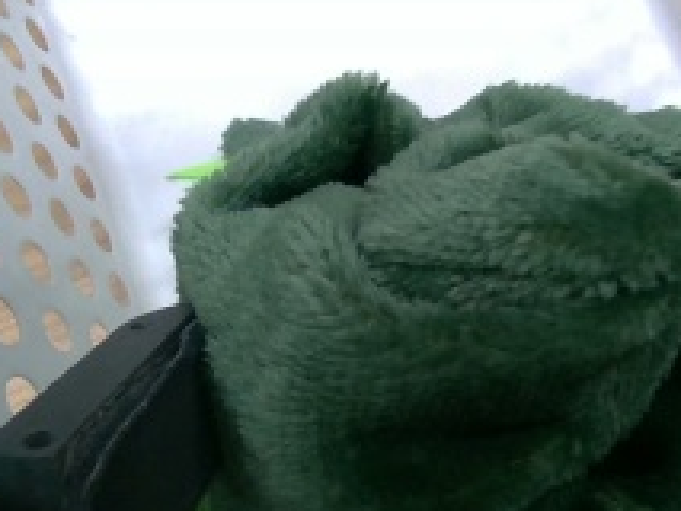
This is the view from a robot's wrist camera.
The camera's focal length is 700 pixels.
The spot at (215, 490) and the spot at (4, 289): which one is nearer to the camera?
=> spot at (215, 490)
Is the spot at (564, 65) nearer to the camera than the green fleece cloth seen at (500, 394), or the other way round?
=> green fleece cloth seen at (500, 394)
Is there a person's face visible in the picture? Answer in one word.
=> No
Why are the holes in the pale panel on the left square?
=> They're rounded, not square.
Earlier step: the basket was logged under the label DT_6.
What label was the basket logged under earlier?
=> The basket was logged under the label DT_6.
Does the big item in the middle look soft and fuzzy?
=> Yes, its surface looks soft and fuzzy.
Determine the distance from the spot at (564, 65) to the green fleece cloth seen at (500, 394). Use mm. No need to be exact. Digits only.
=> 127
